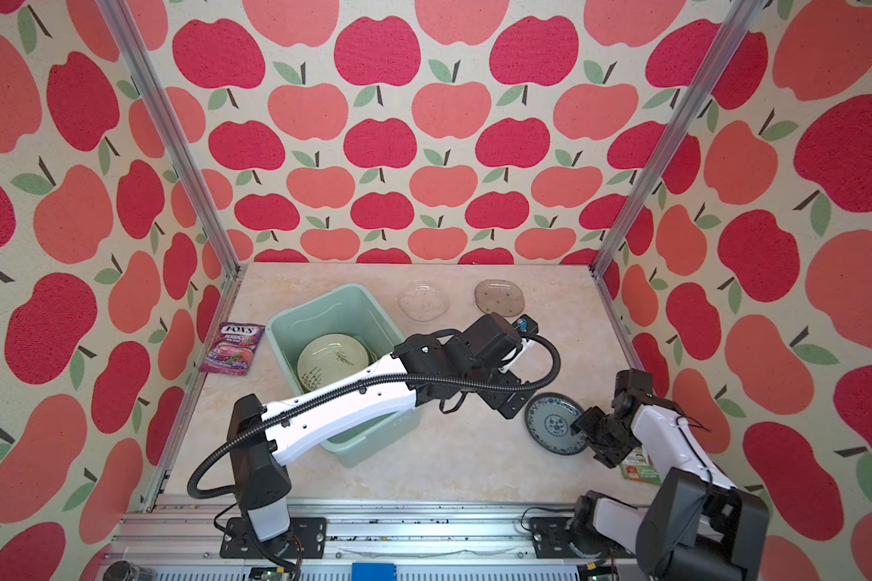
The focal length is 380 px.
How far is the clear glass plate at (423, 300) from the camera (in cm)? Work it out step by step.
Endpoints: (397, 300), (449, 300)
Actual size ≈ 15.3 cm
Size in pixels = 449 − 397 = 52 px
Distance = focal length × actual size / size in pixels = 380 × 15.3 / 52 = 111.8 cm
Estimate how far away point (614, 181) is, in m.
1.042
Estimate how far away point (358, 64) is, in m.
0.845
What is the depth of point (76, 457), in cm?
66.7
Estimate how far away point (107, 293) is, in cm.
73.8
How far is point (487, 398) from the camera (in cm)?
61.1
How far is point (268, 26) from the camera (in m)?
0.785
